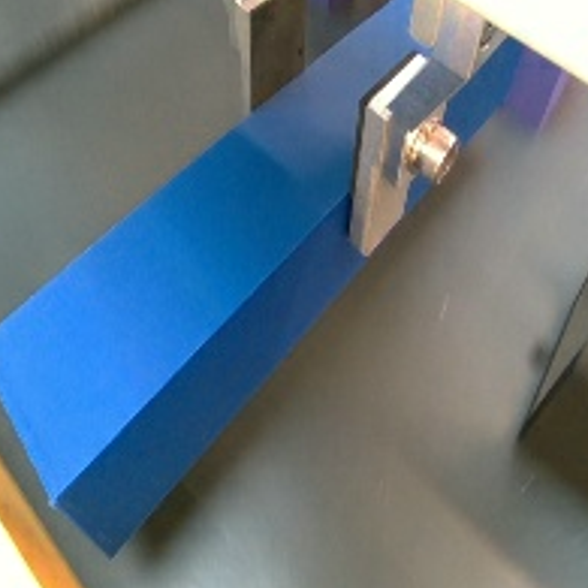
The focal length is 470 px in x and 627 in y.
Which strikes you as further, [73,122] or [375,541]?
[73,122]

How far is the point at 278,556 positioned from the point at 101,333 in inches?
3.05

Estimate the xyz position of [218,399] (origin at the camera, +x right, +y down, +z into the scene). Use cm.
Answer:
(-2.2, 2.3, 13.8)

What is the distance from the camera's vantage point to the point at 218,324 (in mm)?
121

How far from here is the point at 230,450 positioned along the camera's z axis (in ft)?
0.546

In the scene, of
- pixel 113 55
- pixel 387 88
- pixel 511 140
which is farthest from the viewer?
pixel 113 55

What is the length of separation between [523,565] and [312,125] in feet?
0.409

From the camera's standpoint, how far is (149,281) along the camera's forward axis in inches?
4.93

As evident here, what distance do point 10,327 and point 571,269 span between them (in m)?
0.207

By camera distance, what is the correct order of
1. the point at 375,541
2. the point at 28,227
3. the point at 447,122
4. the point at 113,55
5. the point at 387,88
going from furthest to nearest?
the point at 113,55 > the point at 28,227 > the point at 447,122 > the point at 375,541 > the point at 387,88

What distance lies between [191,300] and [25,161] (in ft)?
0.518

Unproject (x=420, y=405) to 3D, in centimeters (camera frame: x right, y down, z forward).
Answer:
(4.6, 3.0, 17.4)

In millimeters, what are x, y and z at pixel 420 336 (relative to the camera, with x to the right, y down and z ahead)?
(50, 12, 186)

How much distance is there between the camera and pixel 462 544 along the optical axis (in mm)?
153

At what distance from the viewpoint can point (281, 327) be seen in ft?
0.486

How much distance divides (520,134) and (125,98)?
0.208m

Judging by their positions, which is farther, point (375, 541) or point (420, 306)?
point (420, 306)

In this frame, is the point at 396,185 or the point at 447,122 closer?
the point at 396,185

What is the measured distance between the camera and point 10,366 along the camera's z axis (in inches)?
4.45

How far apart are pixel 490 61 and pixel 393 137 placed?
0.092 m

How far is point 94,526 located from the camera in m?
0.117

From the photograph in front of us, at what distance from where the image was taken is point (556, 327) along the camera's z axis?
189mm

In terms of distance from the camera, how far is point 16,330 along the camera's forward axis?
117 mm
